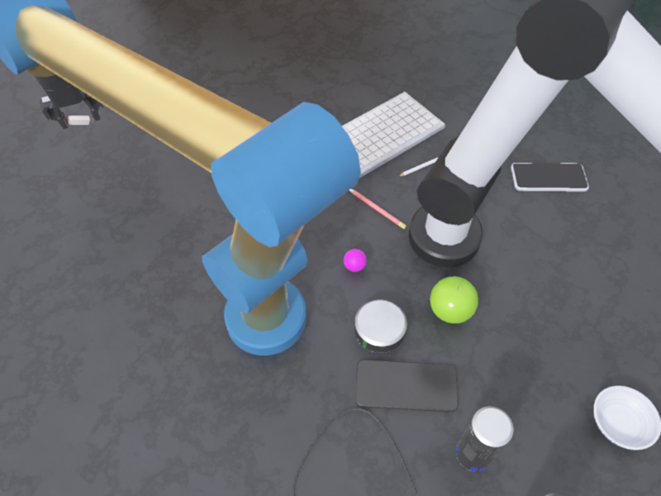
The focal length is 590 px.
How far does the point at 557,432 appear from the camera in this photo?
2.931 feet

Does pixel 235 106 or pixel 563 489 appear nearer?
pixel 235 106

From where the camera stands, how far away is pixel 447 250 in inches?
40.99

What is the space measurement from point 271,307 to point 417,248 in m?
0.309

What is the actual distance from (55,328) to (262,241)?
0.575 metres

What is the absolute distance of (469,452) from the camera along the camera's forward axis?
0.811 metres

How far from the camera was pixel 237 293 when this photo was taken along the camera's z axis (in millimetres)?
812

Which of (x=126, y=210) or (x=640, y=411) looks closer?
(x=640, y=411)

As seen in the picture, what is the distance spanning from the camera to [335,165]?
57.2 centimetres

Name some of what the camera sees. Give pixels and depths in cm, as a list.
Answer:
- can (380, 326): 95.8 cm
- bowl (627, 417): 90.2 cm
- pen (378, 209): 113.0 cm
- phone (549, 177): 117.3 cm

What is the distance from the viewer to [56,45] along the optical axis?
0.786m

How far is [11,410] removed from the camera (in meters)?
0.917

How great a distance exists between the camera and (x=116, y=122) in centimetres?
127.8

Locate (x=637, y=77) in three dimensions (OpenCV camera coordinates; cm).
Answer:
(34.2, -19.0, 65.5)

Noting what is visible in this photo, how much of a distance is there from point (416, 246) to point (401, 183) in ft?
0.557

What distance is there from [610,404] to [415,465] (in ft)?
1.054

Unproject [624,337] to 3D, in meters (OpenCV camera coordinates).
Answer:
(0.491, 0.150, 0.983)

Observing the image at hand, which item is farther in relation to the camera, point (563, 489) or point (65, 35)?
point (563, 489)
